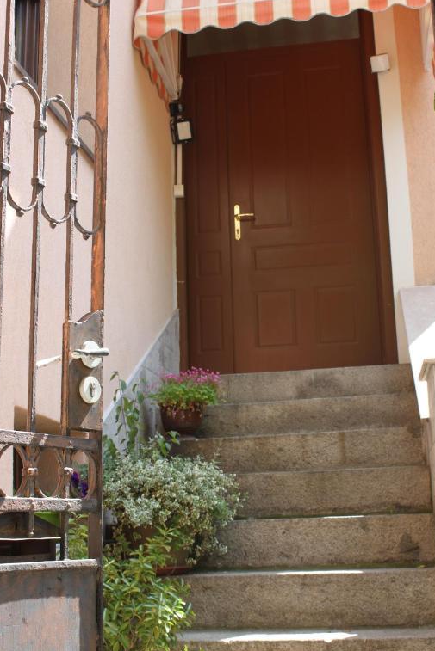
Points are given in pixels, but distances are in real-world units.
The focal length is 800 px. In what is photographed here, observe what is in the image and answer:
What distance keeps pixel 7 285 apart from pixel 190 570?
1338mm

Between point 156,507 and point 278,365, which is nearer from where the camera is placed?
point 156,507

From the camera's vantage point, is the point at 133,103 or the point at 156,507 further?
the point at 133,103

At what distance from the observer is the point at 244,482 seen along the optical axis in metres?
3.60

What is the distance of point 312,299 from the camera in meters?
5.44

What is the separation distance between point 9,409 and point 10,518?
936 millimetres

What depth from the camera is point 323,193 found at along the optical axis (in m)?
5.55

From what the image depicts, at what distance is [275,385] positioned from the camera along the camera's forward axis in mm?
4585

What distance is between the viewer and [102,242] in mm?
2023

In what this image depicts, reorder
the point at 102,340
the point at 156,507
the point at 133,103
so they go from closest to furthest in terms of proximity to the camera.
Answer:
the point at 102,340 < the point at 156,507 < the point at 133,103

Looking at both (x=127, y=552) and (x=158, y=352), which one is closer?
(x=127, y=552)

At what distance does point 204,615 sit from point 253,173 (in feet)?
11.4

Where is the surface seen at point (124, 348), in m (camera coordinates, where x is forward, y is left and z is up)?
(4.04, 0.47, -0.12)

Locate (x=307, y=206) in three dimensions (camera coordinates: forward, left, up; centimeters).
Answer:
(556, -62, 83)

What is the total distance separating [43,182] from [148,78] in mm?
3245

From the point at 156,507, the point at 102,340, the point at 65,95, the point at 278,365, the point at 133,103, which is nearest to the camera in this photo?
the point at 102,340

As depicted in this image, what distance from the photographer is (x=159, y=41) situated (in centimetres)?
486

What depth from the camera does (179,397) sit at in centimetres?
404

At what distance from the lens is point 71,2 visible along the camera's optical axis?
12.0 ft

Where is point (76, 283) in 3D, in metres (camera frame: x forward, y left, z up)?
(3.41, 0.60, 0.18)

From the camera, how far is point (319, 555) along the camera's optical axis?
3.20 meters

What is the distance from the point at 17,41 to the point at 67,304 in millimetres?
2002

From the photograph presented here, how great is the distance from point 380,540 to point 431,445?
438 millimetres
